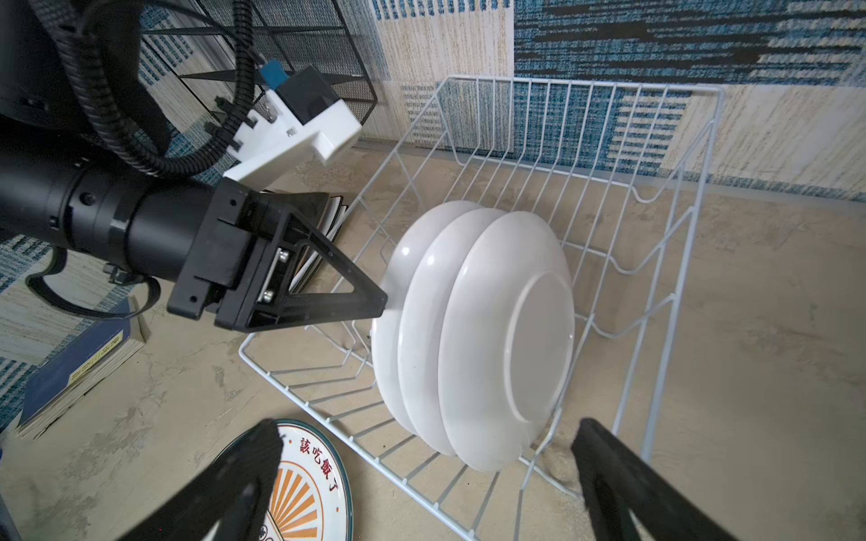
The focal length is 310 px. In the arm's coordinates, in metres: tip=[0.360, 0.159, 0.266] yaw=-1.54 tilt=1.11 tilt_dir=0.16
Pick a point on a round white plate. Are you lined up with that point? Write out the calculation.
Round white plate: at (413, 245)
Spot straight below the gripper: (489, 482)
Offset right in the image ≈ -0.024 m
Offset up in the image ≈ 0.129 m
Image right, in the arm's axes = (cos(yaw), sin(yaw)) = (cos(-1.54), sin(-1.54)) = (0.031, -1.000)
Image up, in the arm's axes = (-sin(yaw), cos(yaw)) = (1.000, 0.031)
Move = offset right * image right + offset up * image up = -0.024 * (0.031, -1.000) + 0.129 * (1.000, 0.031) = (0.128, 0.028) m
New position = tip + move = (0.360, 0.159) + (0.128, 0.028) = (0.488, 0.187) m
Distance to move = sqrt(0.128^2 + 0.028^2) = 0.131 m
Lined up (within 0.02 m)? 0.131 >= 0.02, so no
